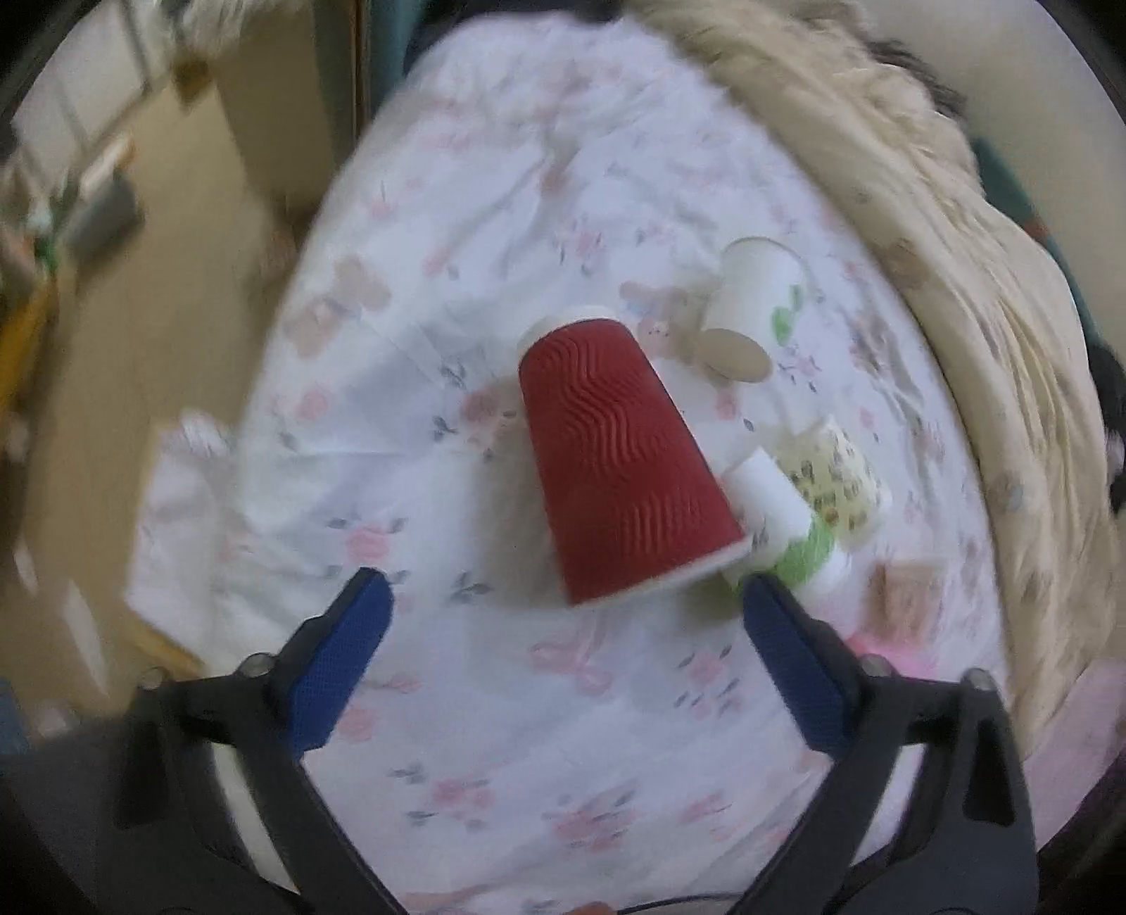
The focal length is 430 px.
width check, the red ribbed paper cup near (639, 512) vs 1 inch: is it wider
yes

